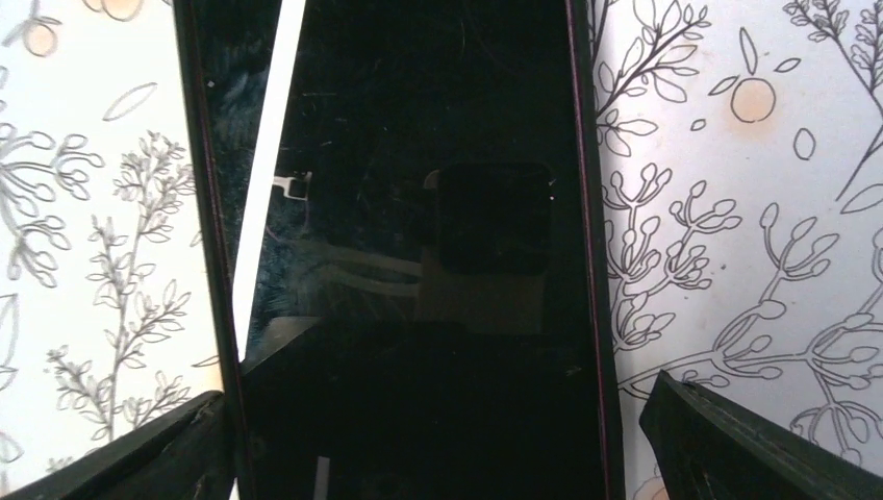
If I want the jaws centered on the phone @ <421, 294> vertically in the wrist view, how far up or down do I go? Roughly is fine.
Up 1 inch

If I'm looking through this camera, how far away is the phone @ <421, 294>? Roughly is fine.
4 inches

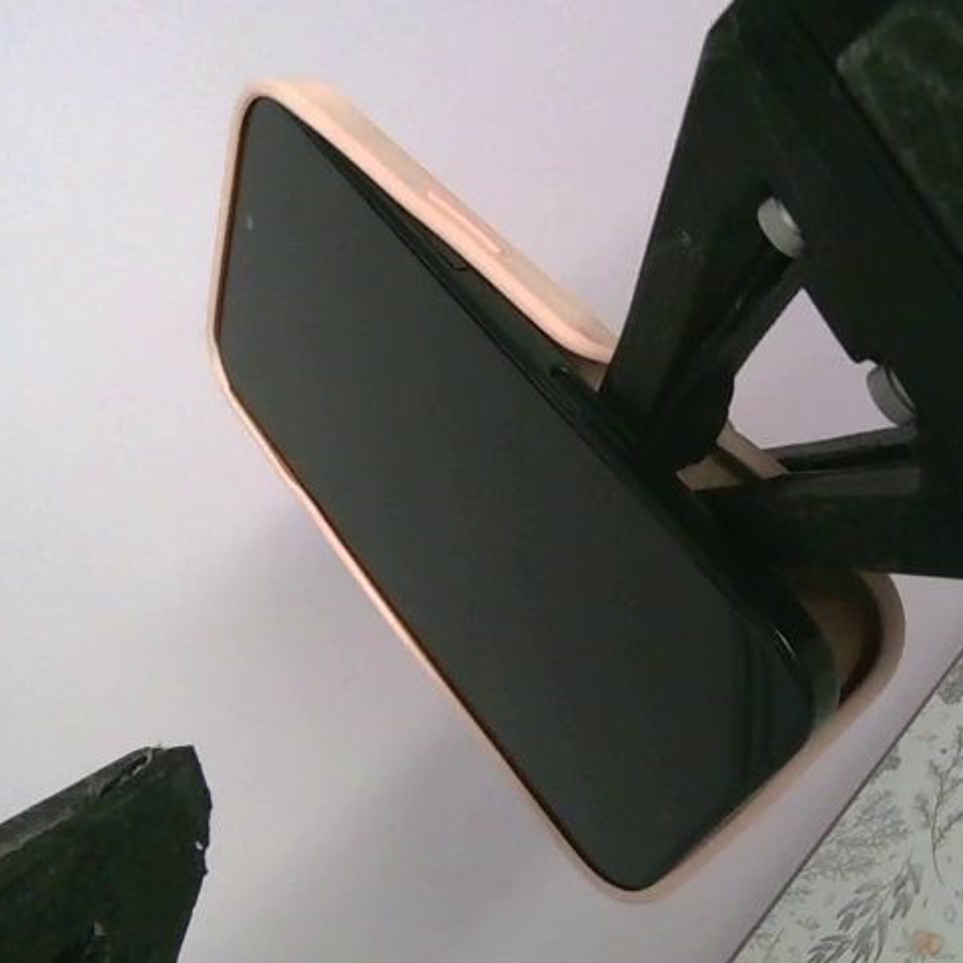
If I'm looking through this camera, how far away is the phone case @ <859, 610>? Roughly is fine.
5 inches

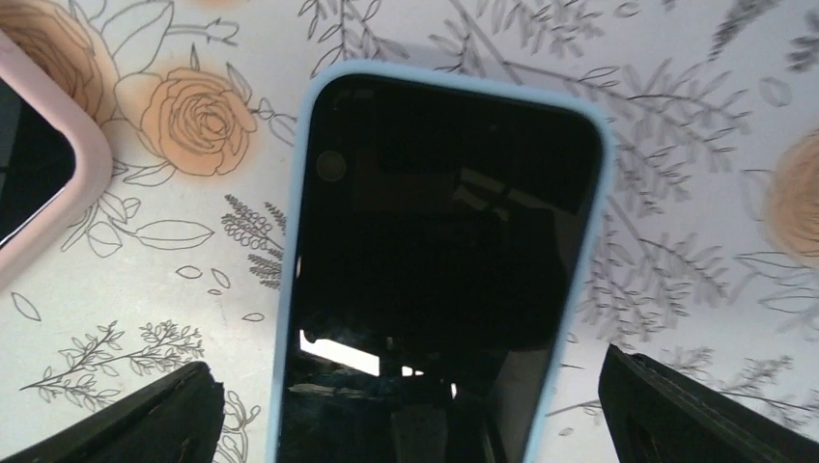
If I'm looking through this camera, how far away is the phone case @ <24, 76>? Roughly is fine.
4 inches

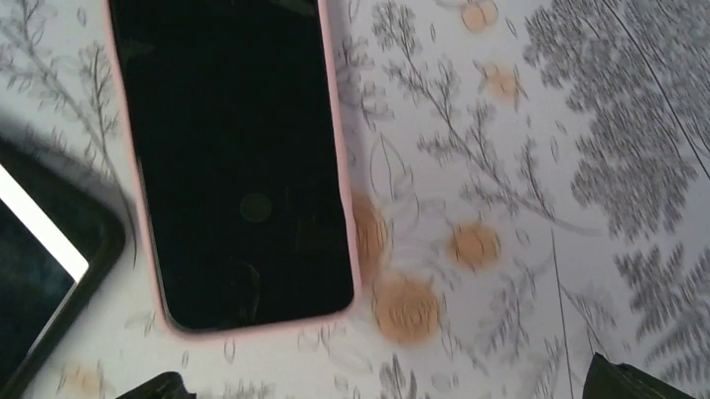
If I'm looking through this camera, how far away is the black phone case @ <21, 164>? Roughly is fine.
6 inches

